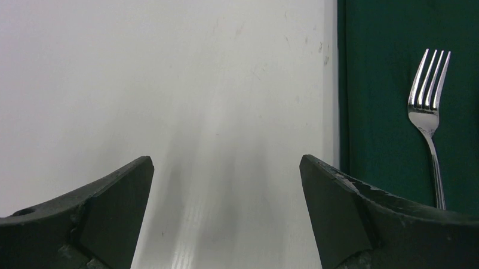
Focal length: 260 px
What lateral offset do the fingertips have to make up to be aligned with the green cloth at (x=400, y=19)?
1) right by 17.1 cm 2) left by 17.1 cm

1)

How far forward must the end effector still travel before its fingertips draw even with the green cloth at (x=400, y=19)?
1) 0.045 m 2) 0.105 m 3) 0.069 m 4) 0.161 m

4)

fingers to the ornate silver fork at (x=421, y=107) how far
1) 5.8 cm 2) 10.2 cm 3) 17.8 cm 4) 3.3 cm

3)

